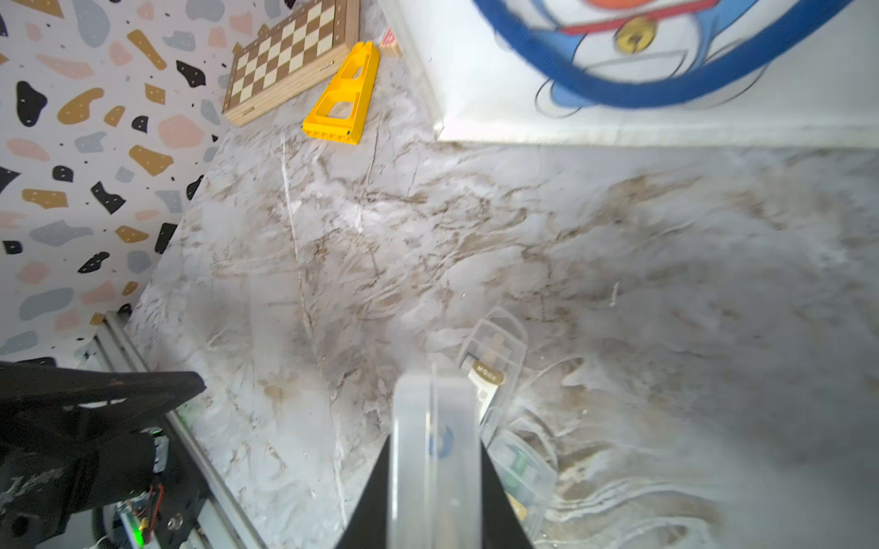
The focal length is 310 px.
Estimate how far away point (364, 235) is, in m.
0.33
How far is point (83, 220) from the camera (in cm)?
47.6
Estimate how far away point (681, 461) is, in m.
0.18
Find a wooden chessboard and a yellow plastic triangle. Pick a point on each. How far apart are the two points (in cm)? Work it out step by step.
Wooden chessboard: at (297, 56), depth ≈ 42.7 cm
Yellow plastic triangle: at (346, 90), depth ≈ 38.7 cm
Difference across the image ≈ 10.3 cm
Depth difference = 42.7 - 38.7 = 4.0 cm
Distance = √(difference across the image² + depth difference²) = √(10.3² + 4.0²) = 11.0 cm
